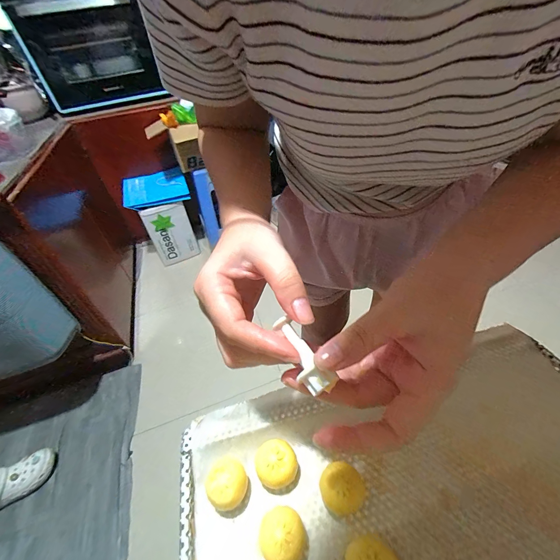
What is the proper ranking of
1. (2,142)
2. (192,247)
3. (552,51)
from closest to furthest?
1. (552,51)
2. (2,142)
3. (192,247)

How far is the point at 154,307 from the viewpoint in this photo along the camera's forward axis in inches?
59.44

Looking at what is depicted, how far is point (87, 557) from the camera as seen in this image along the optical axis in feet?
2.621

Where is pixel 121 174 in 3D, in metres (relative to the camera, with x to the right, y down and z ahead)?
(-0.941, -0.627, 1.680)

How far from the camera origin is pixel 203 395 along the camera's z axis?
3.814 feet

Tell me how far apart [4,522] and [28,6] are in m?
1.813

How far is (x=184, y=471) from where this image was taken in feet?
0.658

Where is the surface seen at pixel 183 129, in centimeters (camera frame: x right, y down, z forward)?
(-44.5, -69.8, 131.0)

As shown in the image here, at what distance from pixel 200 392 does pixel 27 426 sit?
2.134 ft

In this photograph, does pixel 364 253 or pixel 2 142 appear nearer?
pixel 364 253

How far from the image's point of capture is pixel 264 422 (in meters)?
0.217

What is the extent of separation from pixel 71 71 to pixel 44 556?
6.093ft

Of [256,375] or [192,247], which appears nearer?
[256,375]

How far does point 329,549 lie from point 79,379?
1.314 m

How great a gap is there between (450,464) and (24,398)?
1.332 meters

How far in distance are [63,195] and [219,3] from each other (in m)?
1.479

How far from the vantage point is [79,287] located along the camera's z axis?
1426 mm

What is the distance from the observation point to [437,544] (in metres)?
0.168

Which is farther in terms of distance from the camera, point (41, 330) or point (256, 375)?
point (256, 375)

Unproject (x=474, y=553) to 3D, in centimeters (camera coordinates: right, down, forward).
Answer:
(11.4, 16.0, 16.5)

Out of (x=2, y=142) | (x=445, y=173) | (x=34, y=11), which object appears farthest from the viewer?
(x=34, y=11)

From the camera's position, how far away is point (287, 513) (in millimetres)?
172

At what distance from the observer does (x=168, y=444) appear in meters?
0.990
